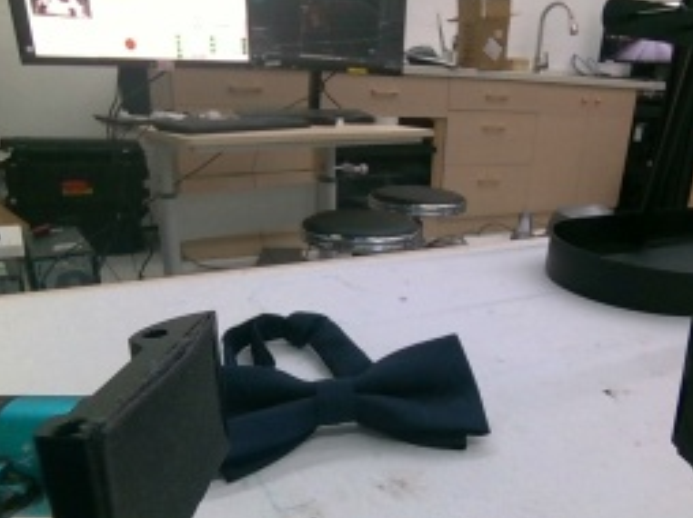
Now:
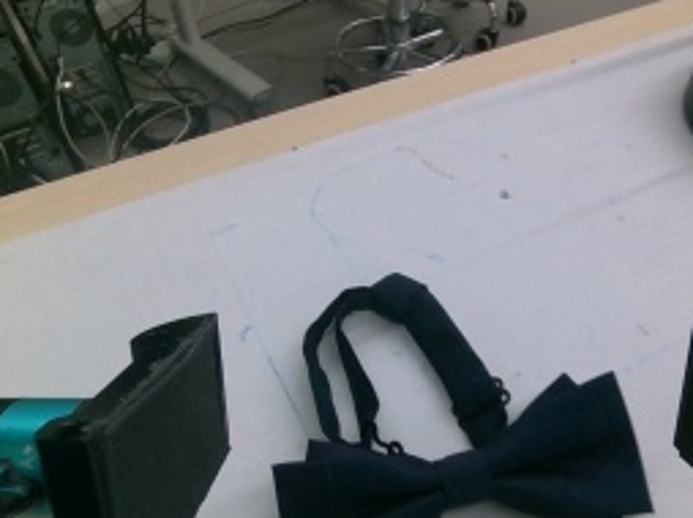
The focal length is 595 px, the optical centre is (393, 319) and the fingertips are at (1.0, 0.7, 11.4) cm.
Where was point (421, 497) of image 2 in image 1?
[297, 399]
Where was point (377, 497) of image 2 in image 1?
[263, 398]
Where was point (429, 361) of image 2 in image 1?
[323, 361]
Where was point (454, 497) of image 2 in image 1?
[323, 401]
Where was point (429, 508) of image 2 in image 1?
[303, 408]
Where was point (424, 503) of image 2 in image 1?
[299, 403]
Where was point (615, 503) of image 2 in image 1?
[457, 422]
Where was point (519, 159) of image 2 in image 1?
[417, 284]
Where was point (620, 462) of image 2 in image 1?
[463, 396]
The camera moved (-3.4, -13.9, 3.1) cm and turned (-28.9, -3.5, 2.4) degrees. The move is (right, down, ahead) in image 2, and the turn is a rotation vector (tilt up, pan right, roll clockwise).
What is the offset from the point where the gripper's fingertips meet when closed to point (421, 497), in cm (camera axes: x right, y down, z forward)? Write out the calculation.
In image 1: (297, 399)
Lens distortion: small
Corrected for the turn = (297, 399) rotated by (28.9, 3.5, -2.4) degrees = (327, 92)
Disparity in y = 92 - 497 = -405 px
Pixels from centre = 92 - 319 = -227 px
Depth = (focal length · move down - pixels from centre · move ahead) / disparity = (595 · (-13.9) - (-227) · 3.1) / (-405) = (-8270.5 - (-703.7)) / (-405) = -7566.8 / (-405) = 18.7 cm
Right of the camera = (x - centre x) · depth / focal length = (421 - 393) · 18.7 / 595 = 0.9 cm
Down from the camera = (y - centre y) · depth / focal length = (497 - 319) · 18.7 / 595 = 5.6 cm
Offset = (right, down, depth) - fingertips = (0.9, 5.6, 18.7) - (1.0, 0.7, 11.4) = (-0.1, 4.9, 7.3) cm
Between the fingers? no
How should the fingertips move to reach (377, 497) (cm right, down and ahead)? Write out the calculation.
In image 1: (263, 398)
Lens distortion: small
Corrected for the turn = (263, 398) rotated by (28.9, 3.5, -2.4) degrees = (292, 93)
Disparity in y = 93 - 497 = -404 px
Pixels from centre = 93 - 319 = -226 px
Depth = (focal length · move down - pixels from centre · move ahead) / disparity = (595 · (-13.9) - (-226) · 3.1) / (-404) = (-8270.5 - (-700.6)) / (-404) = -7569.9 / (-404) = 18.7 cm
Right of the camera = (x - centre x) · depth / focal length = (377 - 393) · 18.7 / 595 = -0.5 cm
Down from the camera = (y - centre y) · depth / focal length = (497 - 319) · 18.7 / 595 = 5.6 cm
Offset = (right, down, depth) - fingertips = (-0.5, 5.6, 18.7) - (1.0, 0.7, 11.4) = (-1.5, 4.9, 7.3) cm
Between the fingers? no
